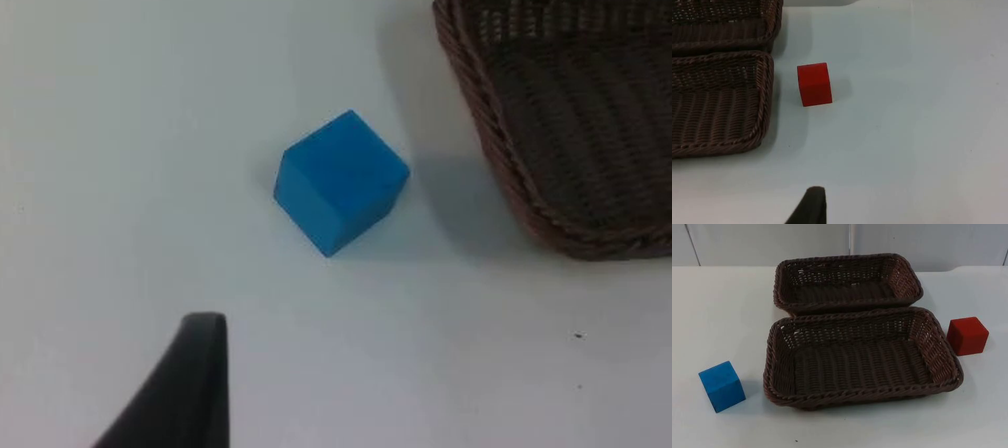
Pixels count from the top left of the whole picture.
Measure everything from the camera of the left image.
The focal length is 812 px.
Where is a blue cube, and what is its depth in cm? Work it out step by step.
Pixel: (340, 181)
Endpoints: (293, 221), (383, 141)
Apparent span = √((383 − 293)² + (221 − 141)²) = 120 px
Real span ≈ 6.7 cm
Distance = focal length × real span / apparent span = 812 × 6.7 / 120 = 45.3 cm
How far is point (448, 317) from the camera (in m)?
0.434
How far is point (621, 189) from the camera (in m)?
0.472
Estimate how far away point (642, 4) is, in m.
0.522
